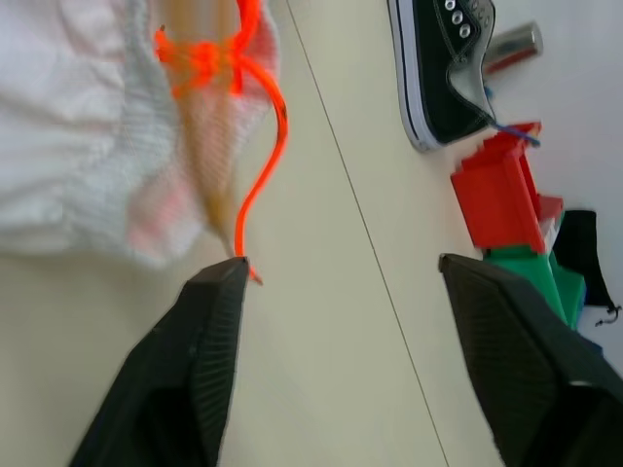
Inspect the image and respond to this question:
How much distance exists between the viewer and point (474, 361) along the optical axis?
0.083m

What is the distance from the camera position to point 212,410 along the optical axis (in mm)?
68

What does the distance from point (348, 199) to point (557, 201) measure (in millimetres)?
376

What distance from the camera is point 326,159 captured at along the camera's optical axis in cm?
28.3

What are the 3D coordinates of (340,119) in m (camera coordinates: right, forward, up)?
(0.025, 0.302, 0.090)

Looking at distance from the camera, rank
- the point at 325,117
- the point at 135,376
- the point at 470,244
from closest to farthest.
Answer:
the point at 135,376 < the point at 325,117 < the point at 470,244

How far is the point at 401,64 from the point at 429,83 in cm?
3.4

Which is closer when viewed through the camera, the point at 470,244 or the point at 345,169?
the point at 345,169

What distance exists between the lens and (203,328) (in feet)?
0.219

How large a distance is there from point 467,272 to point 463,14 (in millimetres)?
402

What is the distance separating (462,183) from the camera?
45.4cm

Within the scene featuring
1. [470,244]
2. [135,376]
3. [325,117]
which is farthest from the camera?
[470,244]

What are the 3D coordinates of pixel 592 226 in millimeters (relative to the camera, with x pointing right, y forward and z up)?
(423, 566, 11)

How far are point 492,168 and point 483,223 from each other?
0.236 ft

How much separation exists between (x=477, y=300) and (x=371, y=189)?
0.254 m

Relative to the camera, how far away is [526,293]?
0.072m

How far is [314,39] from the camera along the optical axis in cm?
28.6

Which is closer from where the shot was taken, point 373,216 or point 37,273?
point 37,273

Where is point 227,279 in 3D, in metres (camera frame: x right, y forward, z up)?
(-0.017, 0.083, -0.010)

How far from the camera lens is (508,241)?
1.505ft

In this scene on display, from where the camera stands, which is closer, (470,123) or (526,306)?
(526,306)

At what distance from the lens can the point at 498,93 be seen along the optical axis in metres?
0.571
